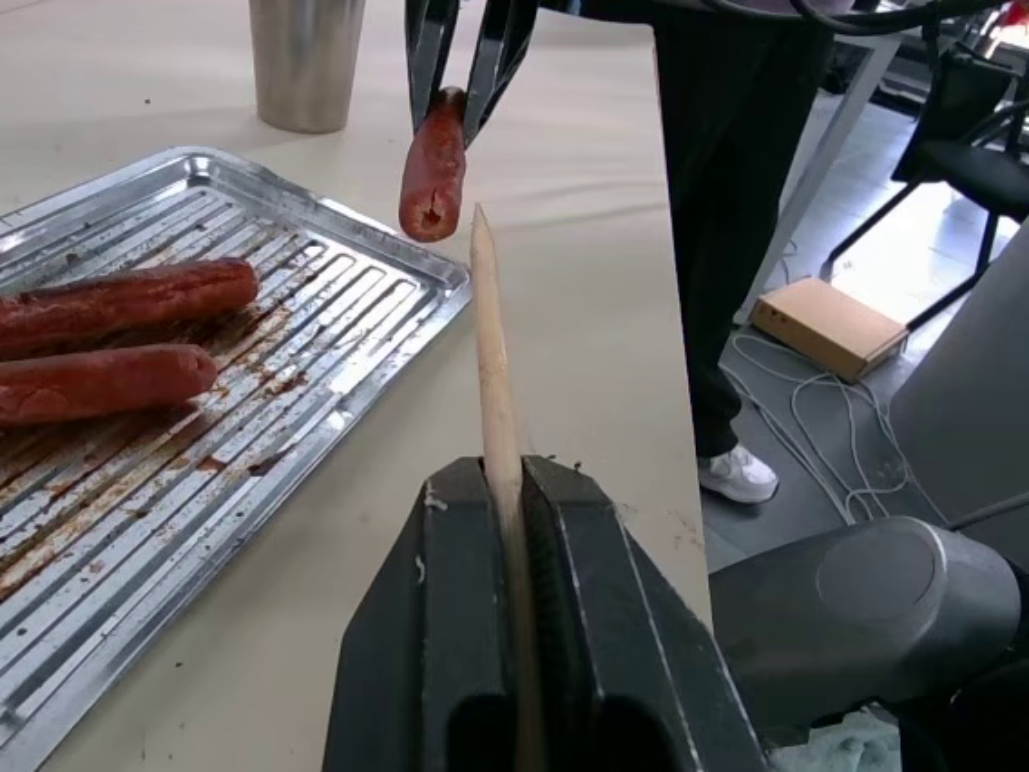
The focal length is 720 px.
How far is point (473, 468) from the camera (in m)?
0.091
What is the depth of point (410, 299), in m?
0.256
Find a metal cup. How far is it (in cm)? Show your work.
Position in the image: (307, 60)
Opposite edges: (254, 67), (354, 67)
Span in the image = 354 - 254 = 100 px
Physical span ≈ 5.0 cm
Depth = focal length × physical span / span in the image = 720 × 5.0 / 100 = 36.0 cm
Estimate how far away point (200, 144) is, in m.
0.327
